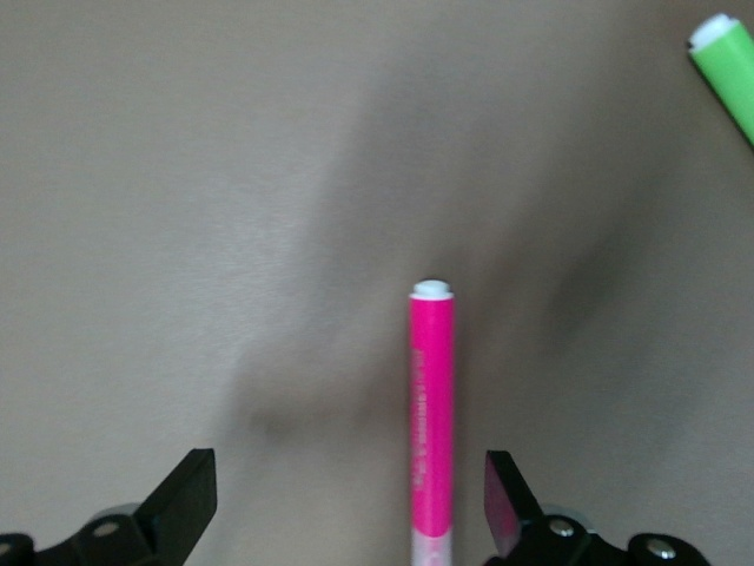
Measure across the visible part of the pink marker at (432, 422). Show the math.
Real size ≈ 1.5 cm
Edges: (411, 422), (452, 422)
Size in pixels = 452 - 411 = 41 px
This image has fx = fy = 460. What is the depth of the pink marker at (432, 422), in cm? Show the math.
Distance from the camera = focal length · real size / size in pixels = 460 · 1.5 / 41 = 16.8 cm
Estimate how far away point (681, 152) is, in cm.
16.8
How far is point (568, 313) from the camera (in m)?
0.174
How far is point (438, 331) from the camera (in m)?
0.161
